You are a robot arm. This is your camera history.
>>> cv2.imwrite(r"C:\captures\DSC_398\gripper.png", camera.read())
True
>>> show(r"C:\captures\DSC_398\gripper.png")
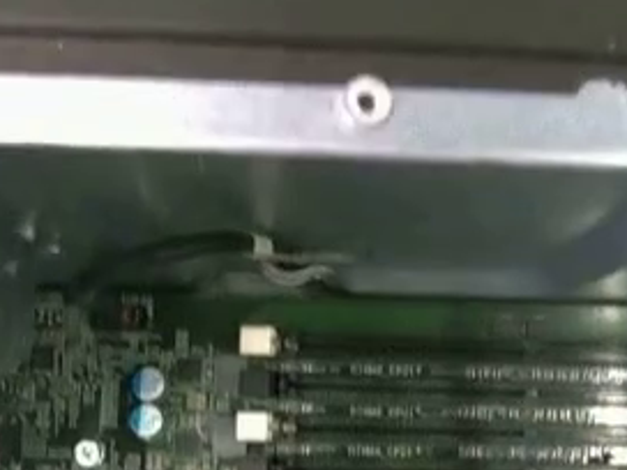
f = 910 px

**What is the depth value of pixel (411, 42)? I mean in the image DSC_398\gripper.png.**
9.1 cm

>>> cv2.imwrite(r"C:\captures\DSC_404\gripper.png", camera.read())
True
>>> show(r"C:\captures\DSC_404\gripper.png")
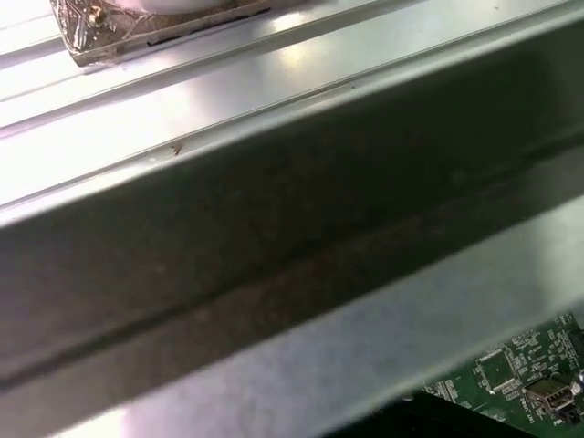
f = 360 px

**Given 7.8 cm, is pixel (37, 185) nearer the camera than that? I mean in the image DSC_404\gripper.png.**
No

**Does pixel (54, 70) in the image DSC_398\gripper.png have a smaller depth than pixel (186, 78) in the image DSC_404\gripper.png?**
Yes

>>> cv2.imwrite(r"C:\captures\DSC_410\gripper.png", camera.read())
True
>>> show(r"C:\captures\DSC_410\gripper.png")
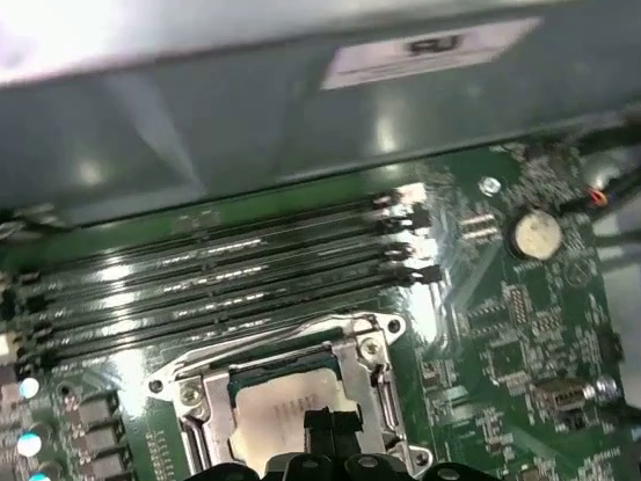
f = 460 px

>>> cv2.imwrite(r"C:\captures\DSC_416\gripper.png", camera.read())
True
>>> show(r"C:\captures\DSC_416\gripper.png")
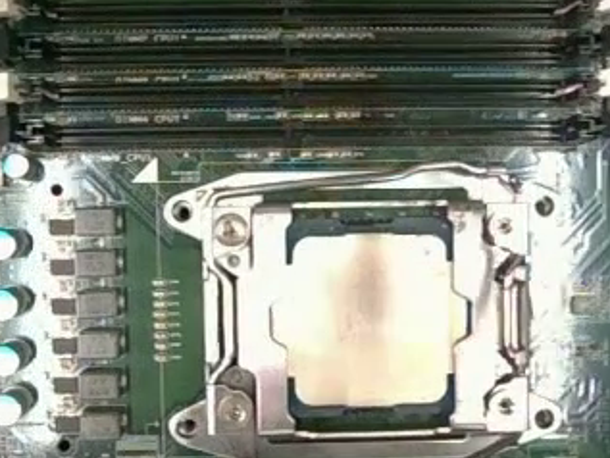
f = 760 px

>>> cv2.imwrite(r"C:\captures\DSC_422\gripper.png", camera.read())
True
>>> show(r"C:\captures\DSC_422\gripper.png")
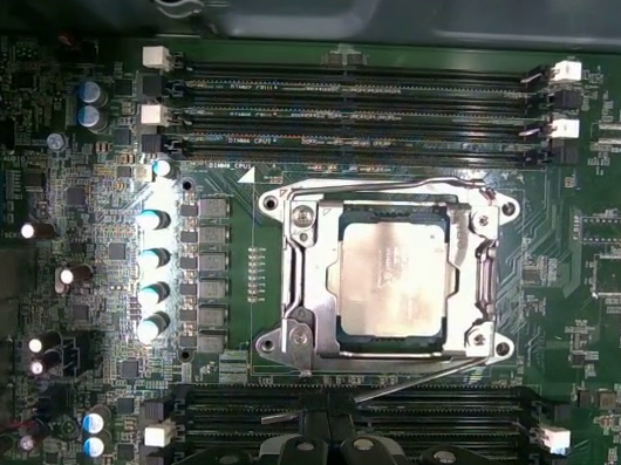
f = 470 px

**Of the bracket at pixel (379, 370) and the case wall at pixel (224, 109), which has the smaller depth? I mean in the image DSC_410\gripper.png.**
The case wall

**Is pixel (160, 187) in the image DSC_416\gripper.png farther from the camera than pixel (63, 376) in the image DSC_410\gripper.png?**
Yes

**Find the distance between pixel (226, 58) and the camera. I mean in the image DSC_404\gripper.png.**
21.0 cm

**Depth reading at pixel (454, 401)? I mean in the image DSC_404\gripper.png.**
17.4 cm

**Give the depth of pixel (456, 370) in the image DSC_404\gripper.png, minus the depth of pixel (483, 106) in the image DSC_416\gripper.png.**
-2.7 cm

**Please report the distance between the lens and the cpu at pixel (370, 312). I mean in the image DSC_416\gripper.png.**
19.4 cm

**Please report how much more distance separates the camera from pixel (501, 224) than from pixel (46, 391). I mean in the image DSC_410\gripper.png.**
3.2 cm

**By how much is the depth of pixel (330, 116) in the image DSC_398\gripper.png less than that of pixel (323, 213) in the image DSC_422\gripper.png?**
8.9 cm

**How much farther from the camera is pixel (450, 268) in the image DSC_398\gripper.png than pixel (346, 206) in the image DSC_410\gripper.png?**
3.4 cm

